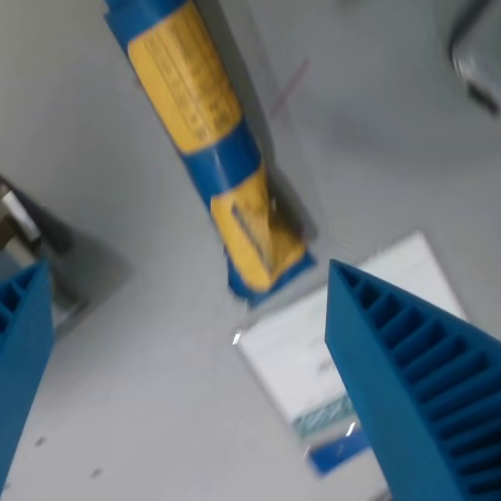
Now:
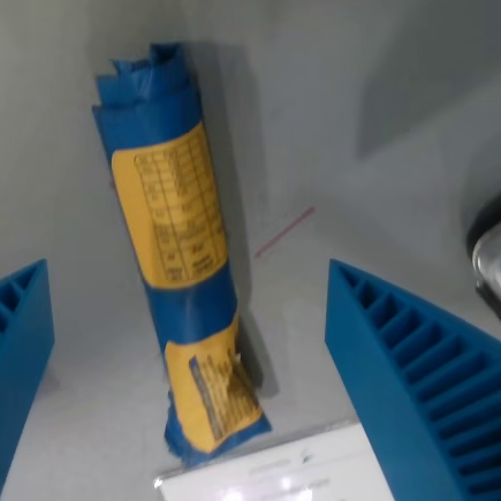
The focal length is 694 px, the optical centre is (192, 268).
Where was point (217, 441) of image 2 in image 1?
[271, 277]
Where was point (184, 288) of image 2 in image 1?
[211, 144]
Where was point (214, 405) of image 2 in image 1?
[261, 244]
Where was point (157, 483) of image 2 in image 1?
[235, 339]
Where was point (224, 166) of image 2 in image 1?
[223, 42]
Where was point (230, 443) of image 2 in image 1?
[284, 279]
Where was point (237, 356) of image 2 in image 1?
[272, 201]
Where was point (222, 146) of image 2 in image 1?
[218, 25]
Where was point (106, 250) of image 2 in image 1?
[144, 141]
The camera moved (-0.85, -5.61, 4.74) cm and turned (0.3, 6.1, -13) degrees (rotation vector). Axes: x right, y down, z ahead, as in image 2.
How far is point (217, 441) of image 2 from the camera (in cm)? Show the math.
In image 1: (271, 277)
Lens distortion: small
With the camera's turn undone = (271, 277) rotated by (-0.3, -6.1, 13) degrees = (193, 290)
Shift in y = 290 - 441 = -151 px
Pixels from centre = 290 - 268 = 22 px
Depth = (focal length · move down - pixels from centre · move ahead) / shift = (694 · (-5.61) - 22 · 4.74) / (-151) = (-3893.34 - 104.28) / (-151) = -3997.62 / (-151) = 26.5 cm
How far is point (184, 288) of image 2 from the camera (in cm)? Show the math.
In image 1: (211, 144)
Lens distortion: small
With the camera's turn undone = (211, 144) rotated by (-0.3, -6.1, 13) degrees = (165, 147)
Shift in y = 147 - 288 = -141 px
Pixels from centre = 147 - 268 = -121 px
Depth = (focal length · move down - pixels from centre · move ahead) / shift = (694 · (-5.61) - (-121) · 4.74) / (-141) = (-3893.34 - (-573.54)) / (-141) = -3319.8 / (-141) = 23.5 cm
